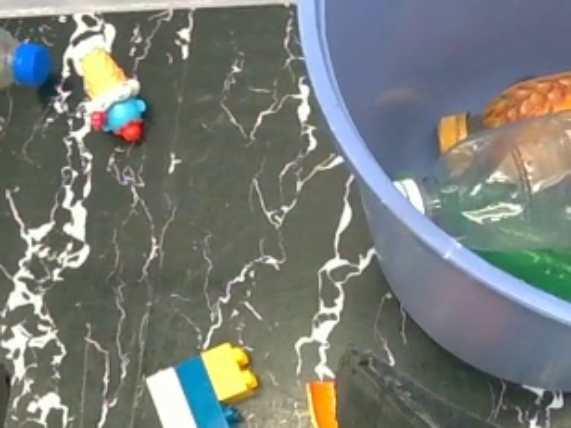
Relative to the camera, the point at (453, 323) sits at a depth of 34.5 centimetres.
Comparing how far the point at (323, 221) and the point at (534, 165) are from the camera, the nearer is the point at (534, 165).
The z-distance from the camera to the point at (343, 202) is 51.1 centimetres.
